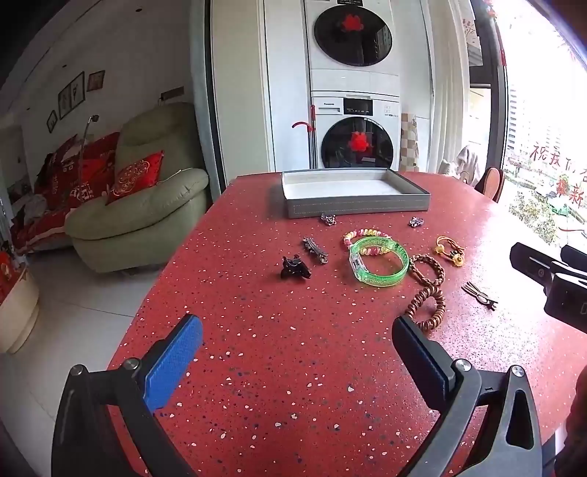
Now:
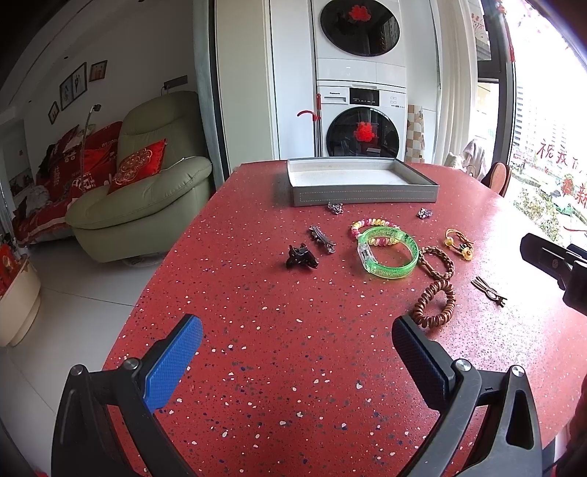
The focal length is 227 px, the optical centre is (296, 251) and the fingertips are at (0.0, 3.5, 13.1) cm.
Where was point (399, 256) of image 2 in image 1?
[390, 264]
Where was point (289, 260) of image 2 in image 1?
[283, 271]
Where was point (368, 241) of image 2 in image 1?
[359, 251]
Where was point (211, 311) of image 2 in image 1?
[209, 320]
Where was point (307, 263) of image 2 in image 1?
[300, 273]
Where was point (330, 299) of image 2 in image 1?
[323, 307]
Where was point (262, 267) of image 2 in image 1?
[257, 278]
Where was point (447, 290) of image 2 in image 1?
[437, 296]
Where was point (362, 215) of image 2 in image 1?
[355, 225]
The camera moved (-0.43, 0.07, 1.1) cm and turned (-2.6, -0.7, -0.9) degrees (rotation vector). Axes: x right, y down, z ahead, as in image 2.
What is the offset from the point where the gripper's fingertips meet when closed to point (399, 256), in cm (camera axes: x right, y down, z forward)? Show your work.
In image 1: (390, 264)
Lens distortion: small
With the camera's turn undone = (390, 264) rotated by (2.6, 0.7, 0.9) degrees = (393, 255)
Parallax in x = 393 - 399 = -6 px, too small to triangulate
Estimated depth ≈ 26.4 cm
Right of the camera ≈ 13.0 cm
Down from the camera ≈ 0.7 cm
Offset = (right, down, depth) - fingertips = (13.0, 0.7, 26.4) - (0.0, 3.5, 13.1) = (13.0, -2.8, 13.3) cm
Between the fingers? no
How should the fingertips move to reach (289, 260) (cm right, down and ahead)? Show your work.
In image 1: (283, 271)
Lens distortion: small
With the camera's turn undone = (283, 271) rotated by (2.6, 0.7, 0.9) degrees = (286, 260)
Parallax in x = 286 - 289 = -3 px, too small to triangulate
Estimated depth ≈ 26.1 cm
Right of the camera = (x - centre x) * depth / focal length = (289 - 296) * 26.1 / 227 = -0.8 cm
Down from the camera = (y - centre y) * depth / focal length = (260 - 251) * 26.1 / 227 = 1.0 cm
Offset = (right, down, depth) - fingertips = (-0.8, 1.0, 26.1) - (0.0, 3.5, 13.1) = (-0.8, -2.5, 13.0) cm
Between the fingers? no
